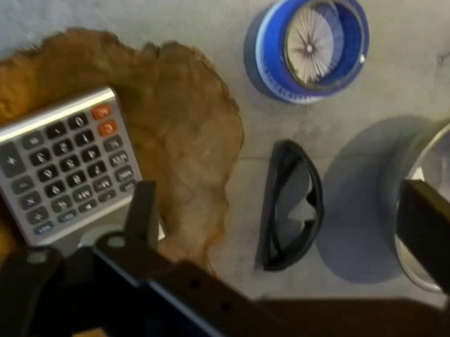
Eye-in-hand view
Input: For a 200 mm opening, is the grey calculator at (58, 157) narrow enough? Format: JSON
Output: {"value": true}
